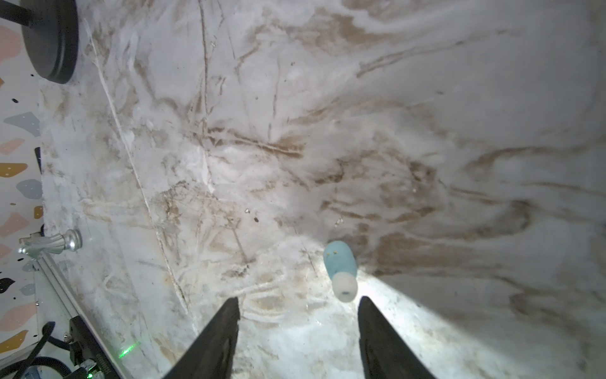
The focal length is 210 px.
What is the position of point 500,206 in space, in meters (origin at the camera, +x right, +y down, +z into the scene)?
(0.080, 0.007, 0.083)

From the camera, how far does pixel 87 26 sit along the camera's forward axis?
0.220 metres

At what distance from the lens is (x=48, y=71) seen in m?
0.245

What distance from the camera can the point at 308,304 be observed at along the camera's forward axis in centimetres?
13.1

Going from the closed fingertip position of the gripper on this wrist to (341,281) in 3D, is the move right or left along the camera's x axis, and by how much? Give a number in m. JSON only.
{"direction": "right", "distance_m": 0.022}

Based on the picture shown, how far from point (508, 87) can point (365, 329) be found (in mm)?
101

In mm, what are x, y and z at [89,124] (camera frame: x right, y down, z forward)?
(-241, -67, 243)

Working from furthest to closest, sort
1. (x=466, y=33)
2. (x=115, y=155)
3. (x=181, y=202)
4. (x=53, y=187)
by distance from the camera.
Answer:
(x=53, y=187), (x=115, y=155), (x=181, y=202), (x=466, y=33)

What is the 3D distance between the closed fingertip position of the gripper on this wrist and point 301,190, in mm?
57

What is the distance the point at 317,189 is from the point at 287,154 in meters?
0.027

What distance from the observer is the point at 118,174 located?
0.225 meters

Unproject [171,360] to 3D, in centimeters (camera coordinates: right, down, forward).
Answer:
(-13.1, 16.6, 21.7)

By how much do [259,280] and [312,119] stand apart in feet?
0.349

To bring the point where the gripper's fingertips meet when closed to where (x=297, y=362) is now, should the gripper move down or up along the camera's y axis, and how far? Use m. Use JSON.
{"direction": "down", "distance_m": 0.058}

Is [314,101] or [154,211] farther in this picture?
[154,211]

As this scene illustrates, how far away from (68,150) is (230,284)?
11.97 inches

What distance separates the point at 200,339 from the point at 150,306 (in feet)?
0.693

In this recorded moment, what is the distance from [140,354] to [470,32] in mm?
388

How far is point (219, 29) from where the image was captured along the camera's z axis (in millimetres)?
139

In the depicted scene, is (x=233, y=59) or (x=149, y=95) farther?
(x=149, y=95)

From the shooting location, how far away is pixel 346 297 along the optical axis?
10.6 centimetres

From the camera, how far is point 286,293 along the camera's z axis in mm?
138

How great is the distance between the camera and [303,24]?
0.112 meters

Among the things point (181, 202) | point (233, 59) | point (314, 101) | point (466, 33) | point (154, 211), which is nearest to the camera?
point (466, 33)

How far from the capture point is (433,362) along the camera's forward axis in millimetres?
101

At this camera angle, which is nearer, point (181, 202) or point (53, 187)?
point (181, 202)

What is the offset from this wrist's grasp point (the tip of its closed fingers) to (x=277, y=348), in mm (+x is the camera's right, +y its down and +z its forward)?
(-14, 54, 52)
